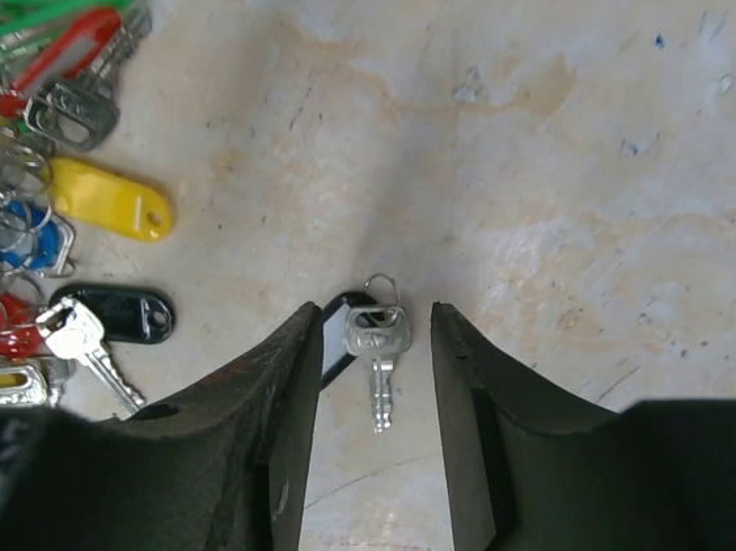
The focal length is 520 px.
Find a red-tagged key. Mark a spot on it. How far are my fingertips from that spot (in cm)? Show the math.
Where the fingertips would meet: at (379, 310), depth ≈ 14.9 cm
Red-tagged key: at (73, 50), depth ≈ 15.8 cm
Ahead = object depth - fingertip depth = 15.8 - 14.9 = 0.9 cm
Right of the fingertips ≈ -9.6 cm
Down from the fingertips ≈ -8.0 cm
Distance = √(ahead² + right² + down²) = √(0.9² + (-9.6)² + (-8.0)²) = 12.5 cm
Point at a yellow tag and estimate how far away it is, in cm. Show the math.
Pixel: (88, 194)
Edges: (53, 181), (171, 222)
Span in the image = √((171 - 53)² + (222 - 181)²) = 125 px
Actual span ≈ 4.4 cm
Distance from the camera = focal length · actual span / span in the image = 520 · 4.4 / 125 = 18.3 cm
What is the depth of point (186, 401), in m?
0.08
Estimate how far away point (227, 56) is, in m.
0.17
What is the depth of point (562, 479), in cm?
5.1
